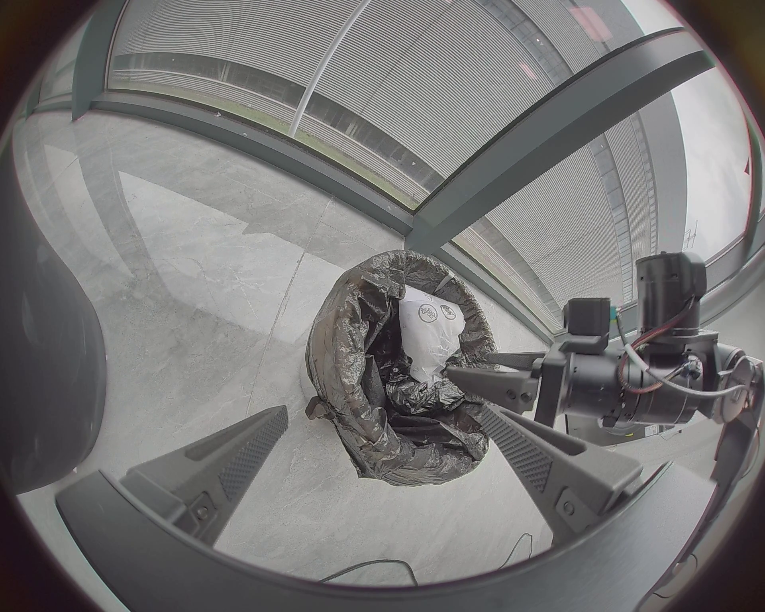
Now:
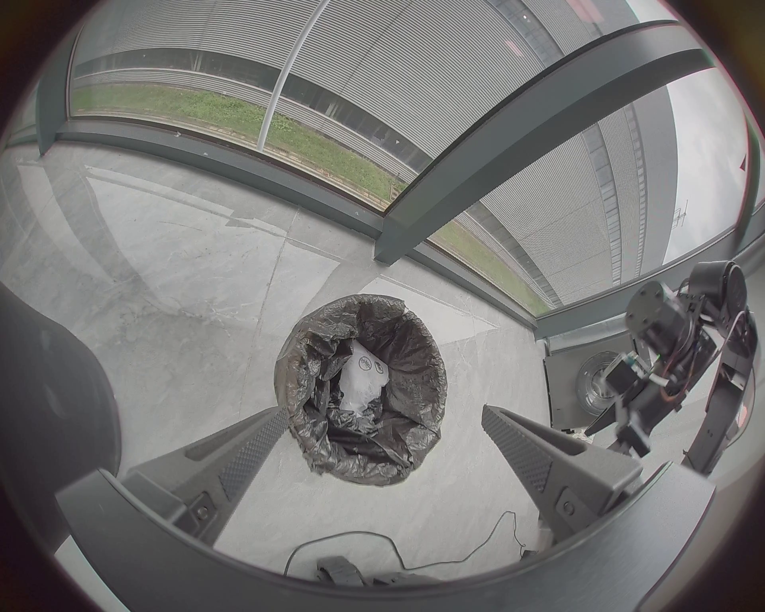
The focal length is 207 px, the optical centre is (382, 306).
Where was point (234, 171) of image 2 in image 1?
[272, 153]
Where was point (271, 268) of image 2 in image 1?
[302, 247]
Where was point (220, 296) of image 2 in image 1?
[246, 266]
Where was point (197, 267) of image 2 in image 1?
[225, 234]
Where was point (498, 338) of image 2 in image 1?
[519, 349]
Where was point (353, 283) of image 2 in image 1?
hidden
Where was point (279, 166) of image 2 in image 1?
[315, 155]
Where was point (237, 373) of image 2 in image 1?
[254, 349]
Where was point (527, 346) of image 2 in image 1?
hidden
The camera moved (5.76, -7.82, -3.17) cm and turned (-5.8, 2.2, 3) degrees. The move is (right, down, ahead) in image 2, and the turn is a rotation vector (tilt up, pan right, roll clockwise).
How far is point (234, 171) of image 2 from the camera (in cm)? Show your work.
Match in image 1: (272, 153)
Lens distortion: too large to triangulate
Depth ≈ 41.6 cm
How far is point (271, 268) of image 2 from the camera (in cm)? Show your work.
Match in image 1: (302, 247)
Lens distortion: too large to triangulate
Depth ≈ 45.0 cm
